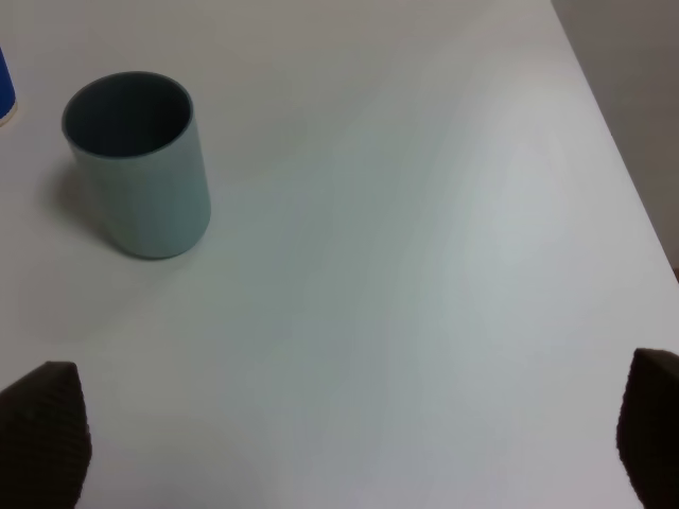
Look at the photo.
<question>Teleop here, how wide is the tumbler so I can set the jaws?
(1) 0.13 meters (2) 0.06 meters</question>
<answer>2</answer>
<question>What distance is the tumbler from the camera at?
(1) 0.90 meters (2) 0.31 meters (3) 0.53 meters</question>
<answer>2</answer>
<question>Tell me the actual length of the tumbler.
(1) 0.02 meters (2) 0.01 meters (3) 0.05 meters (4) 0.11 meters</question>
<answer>4</answer>
